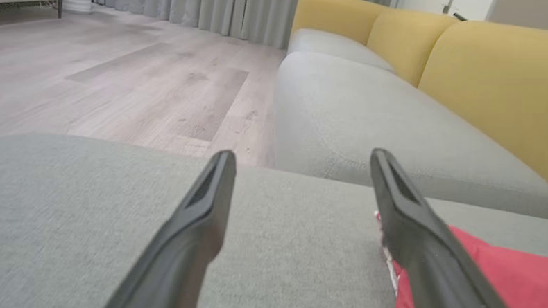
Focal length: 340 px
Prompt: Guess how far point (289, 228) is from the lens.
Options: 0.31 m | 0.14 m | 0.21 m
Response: 0.31 m

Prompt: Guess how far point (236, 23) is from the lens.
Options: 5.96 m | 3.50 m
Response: 3.50 m

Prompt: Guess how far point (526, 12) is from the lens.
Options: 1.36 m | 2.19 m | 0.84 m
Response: 1.36 m

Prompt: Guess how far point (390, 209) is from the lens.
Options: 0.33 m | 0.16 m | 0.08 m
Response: 0.08 m

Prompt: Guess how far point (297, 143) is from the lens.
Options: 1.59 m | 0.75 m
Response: 0.75 m

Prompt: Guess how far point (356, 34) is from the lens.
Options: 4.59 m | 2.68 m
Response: 2.68 m

